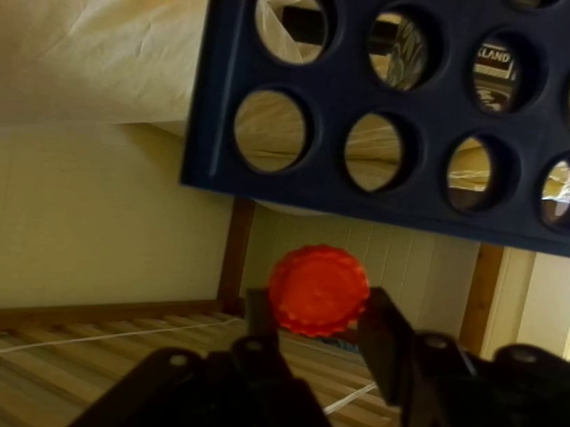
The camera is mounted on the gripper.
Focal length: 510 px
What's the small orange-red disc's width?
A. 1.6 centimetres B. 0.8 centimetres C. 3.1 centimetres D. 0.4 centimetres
C
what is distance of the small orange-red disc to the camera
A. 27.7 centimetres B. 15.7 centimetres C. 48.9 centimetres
B
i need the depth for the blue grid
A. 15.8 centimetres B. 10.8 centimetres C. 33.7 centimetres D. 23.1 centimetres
A
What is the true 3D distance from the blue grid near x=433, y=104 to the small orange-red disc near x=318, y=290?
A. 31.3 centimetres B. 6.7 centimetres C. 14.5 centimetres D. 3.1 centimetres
B
